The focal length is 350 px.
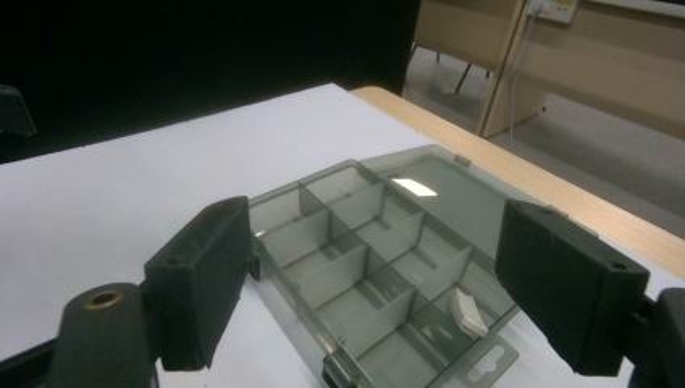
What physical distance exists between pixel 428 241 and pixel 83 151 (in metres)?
0.406

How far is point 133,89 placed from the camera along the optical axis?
2.252 feet

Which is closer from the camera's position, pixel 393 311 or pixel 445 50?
pixel 393 311

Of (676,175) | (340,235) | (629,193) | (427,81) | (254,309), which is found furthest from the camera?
(427,81)

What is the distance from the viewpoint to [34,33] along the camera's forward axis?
0.556m

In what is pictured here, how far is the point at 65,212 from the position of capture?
330mm

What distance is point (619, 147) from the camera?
180.9cm

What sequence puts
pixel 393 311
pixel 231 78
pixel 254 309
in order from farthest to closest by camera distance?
pixel 231 78 → pixel 254 309 → pixel 393 311

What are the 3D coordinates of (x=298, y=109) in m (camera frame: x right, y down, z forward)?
(-0.063, -0.127, 0.516)

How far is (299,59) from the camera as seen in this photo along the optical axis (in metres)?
0.933

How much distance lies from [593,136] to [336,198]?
6.909 feet

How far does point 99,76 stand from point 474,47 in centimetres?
157.6

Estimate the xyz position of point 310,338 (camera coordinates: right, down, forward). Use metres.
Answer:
(-0.021, 0.100, 0.244)

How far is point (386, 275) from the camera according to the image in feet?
0.835

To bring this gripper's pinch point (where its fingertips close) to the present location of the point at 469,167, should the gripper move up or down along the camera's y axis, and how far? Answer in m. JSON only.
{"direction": "up", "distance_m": 0.041}

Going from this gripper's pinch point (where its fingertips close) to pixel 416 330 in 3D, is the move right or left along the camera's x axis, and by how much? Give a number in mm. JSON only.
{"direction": "right", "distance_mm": 45}

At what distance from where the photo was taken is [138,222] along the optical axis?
0.325 meters

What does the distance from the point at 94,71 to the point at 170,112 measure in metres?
0.156

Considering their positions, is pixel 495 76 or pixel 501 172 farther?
pixel 495 76

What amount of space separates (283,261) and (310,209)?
5.3 cm

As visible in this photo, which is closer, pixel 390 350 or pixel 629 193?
pixel 390 350

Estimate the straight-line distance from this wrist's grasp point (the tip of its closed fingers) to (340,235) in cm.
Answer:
17.8

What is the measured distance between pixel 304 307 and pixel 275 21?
2.576 feet

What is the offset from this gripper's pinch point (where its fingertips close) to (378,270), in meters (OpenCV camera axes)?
(0.019, 0.048, 0.149)

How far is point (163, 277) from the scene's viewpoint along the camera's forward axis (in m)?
0.054

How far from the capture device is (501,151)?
1.597 feet

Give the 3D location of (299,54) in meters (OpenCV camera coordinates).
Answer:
(-0.109, -0.373, 0.926)
